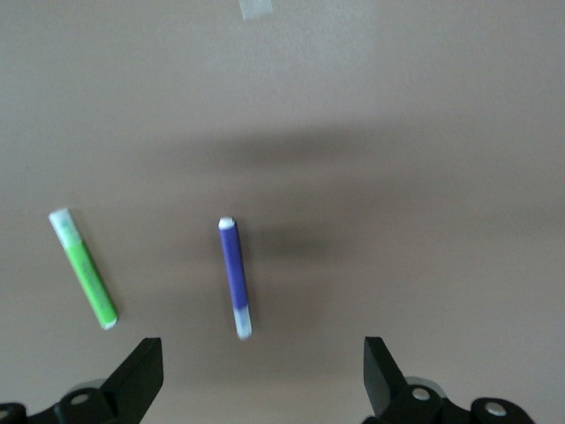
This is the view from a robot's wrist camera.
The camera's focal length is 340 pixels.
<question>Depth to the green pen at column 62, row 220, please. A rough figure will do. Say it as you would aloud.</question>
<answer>thirty-two centimetres</answer>
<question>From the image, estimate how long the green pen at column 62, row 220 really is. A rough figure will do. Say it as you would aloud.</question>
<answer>thirteen centimetres</answer>
